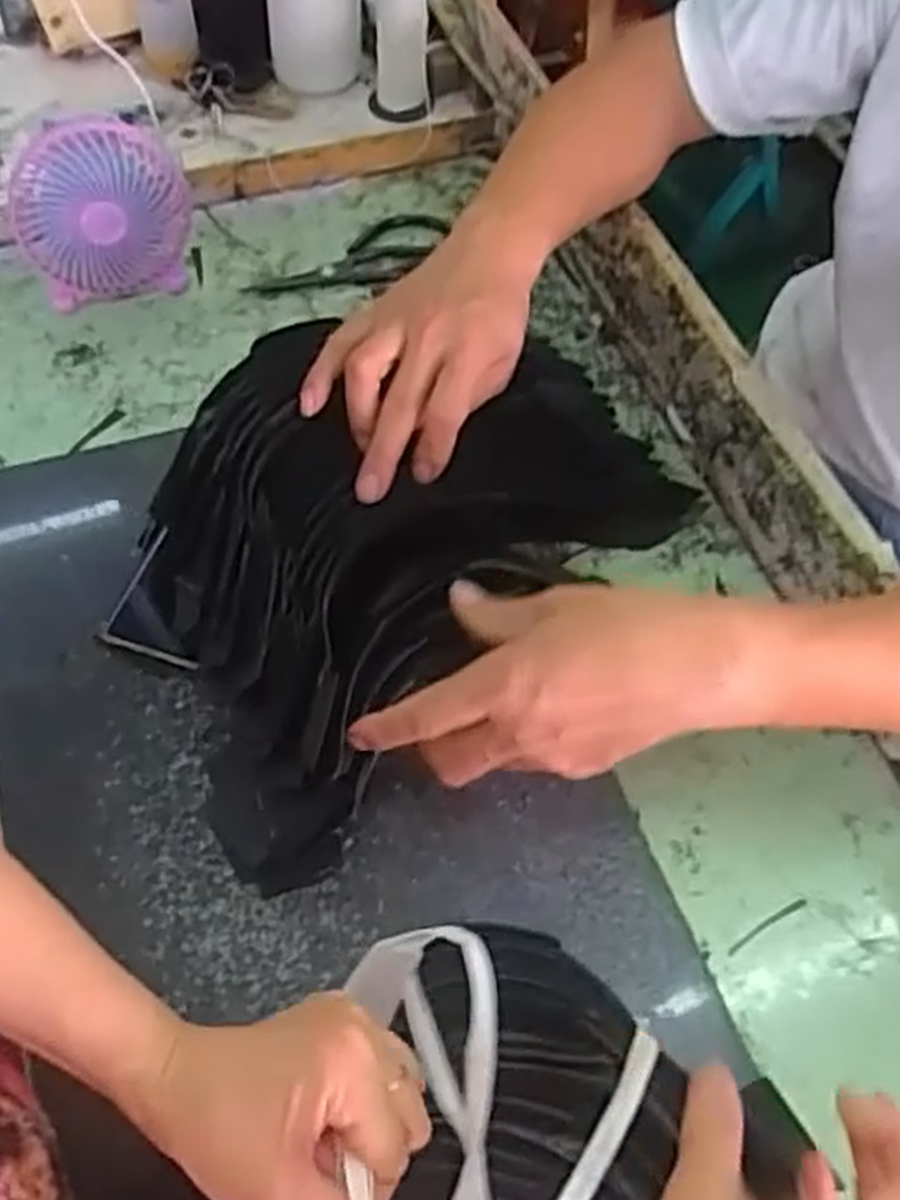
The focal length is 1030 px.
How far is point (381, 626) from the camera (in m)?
0.561
